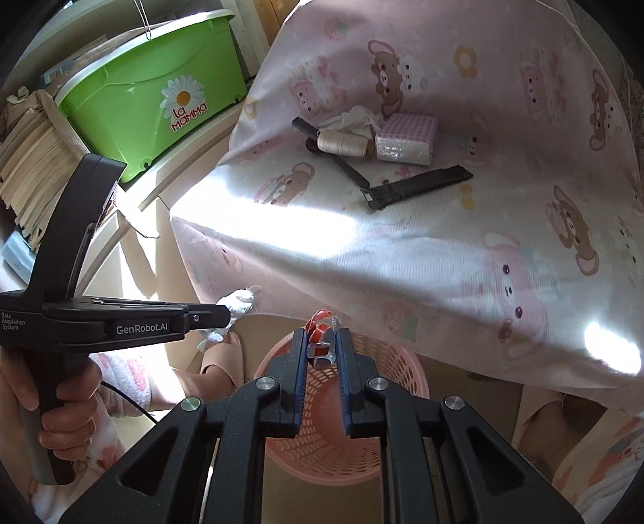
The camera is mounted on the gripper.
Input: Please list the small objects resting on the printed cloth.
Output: Thread spool, checked pack, crumpled white material, black objects
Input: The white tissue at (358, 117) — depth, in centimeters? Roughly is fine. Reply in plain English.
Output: About 22 centimeters.
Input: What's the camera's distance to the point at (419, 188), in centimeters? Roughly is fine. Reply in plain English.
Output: Its depth is about 17 centimeters.
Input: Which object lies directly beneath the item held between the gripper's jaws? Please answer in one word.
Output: Basket
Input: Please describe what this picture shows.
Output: A black hand-held gripper holds a small red and silver item above a pink plastic basket, beside a surface draped in printed cloth with several small objects on it.
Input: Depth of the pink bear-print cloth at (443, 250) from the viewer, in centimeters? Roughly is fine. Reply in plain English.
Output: The camera is 14 centimeters from the pink bear-print cloth at (443, 250).
